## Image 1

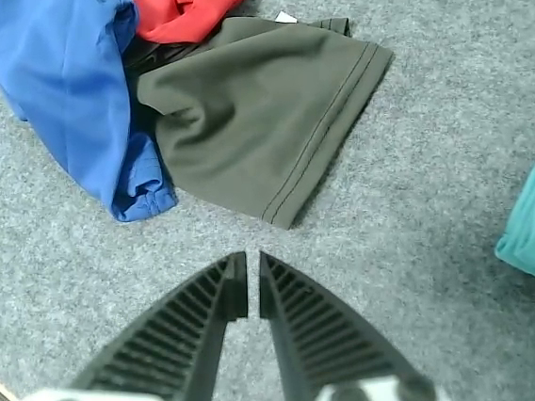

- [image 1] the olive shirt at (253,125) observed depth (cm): 29
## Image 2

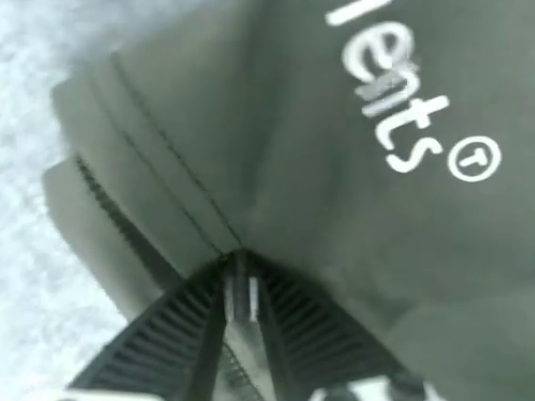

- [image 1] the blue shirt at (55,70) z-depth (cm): 28
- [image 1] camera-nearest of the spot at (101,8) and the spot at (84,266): spot at (101,8)
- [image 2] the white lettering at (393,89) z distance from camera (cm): 10
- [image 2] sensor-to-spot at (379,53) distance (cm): 9
